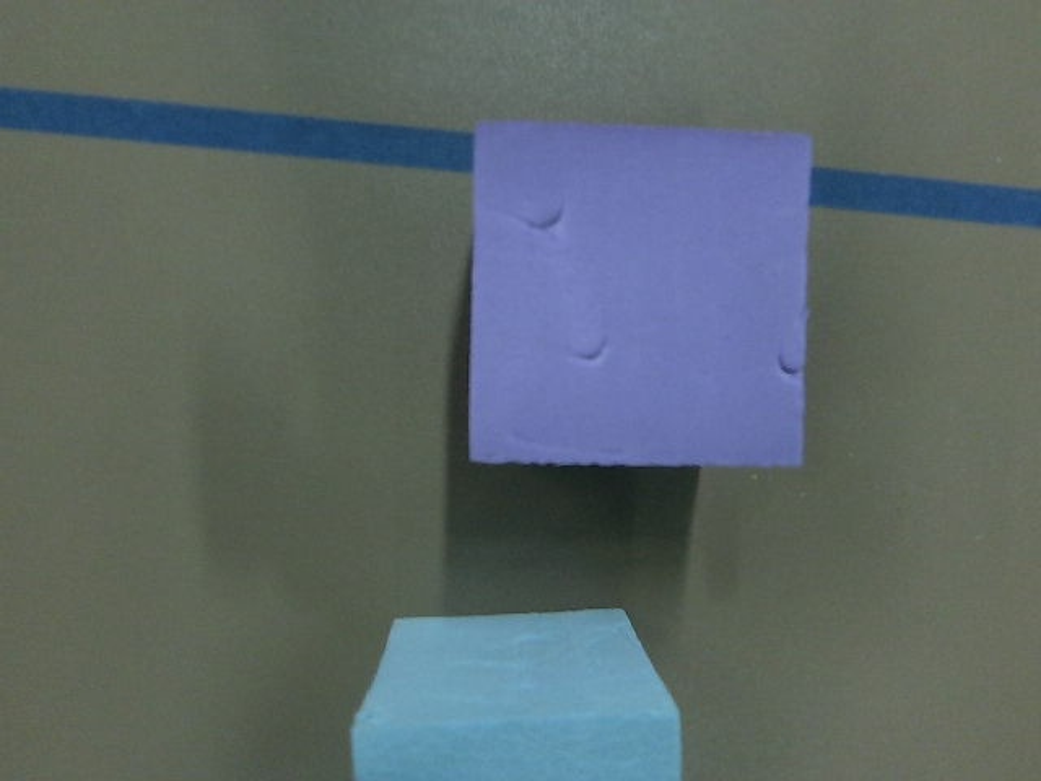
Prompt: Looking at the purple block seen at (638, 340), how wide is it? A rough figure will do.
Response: Somewhere near 70 mm.

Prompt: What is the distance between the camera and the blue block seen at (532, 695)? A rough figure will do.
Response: Its depth is about 159 mm.

